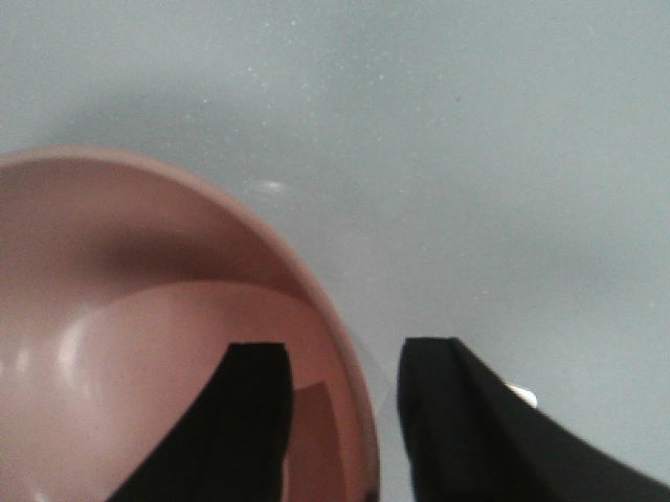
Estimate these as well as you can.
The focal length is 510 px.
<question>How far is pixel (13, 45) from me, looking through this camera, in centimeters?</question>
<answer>17.2 centimeters</answer>
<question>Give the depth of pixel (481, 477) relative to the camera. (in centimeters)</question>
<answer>7.6 centimeters</answer>
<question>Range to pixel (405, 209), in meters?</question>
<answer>0.158 meters</answer>
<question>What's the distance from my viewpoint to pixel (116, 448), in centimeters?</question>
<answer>15.8 centimeters</answer>
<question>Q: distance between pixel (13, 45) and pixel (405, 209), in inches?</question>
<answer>5.6 inches</answer>
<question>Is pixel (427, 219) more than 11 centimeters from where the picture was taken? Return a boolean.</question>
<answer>true</answer>
